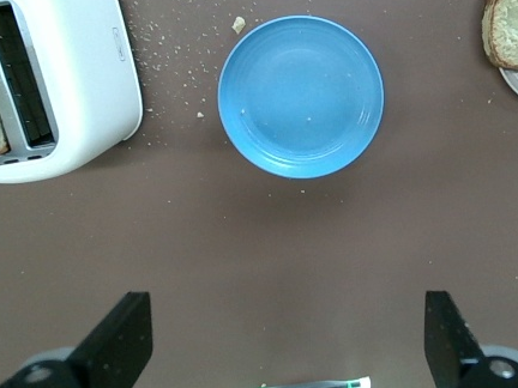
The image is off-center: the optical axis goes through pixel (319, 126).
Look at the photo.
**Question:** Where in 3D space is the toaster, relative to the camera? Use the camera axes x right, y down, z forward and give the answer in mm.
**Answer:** (-241, -106, 392)

